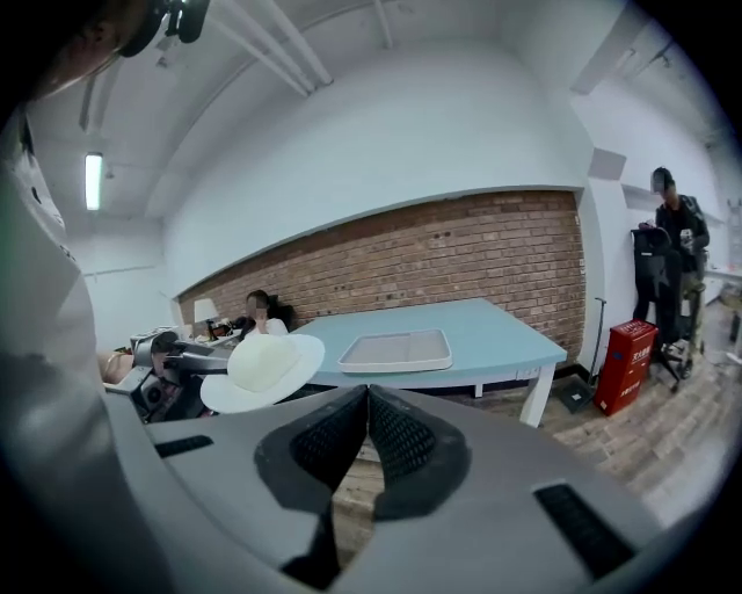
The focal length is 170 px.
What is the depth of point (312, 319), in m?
1.50
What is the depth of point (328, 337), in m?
0.87
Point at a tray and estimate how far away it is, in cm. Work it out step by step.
Position in the image: (421, 349)
Edges: (341, 358), (449, 348)
Span in pixels = sqrt((449 - 341)^2 + (358 - 348)^2) = 108 px
True span ≈ 33.0 cm
Distance = focal length * true span / span in pixels = 170 * 33.0 / 108 = 51.9 cm
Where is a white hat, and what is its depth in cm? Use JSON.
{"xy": [223, 395], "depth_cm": 13.8}
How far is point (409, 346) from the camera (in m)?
0.55
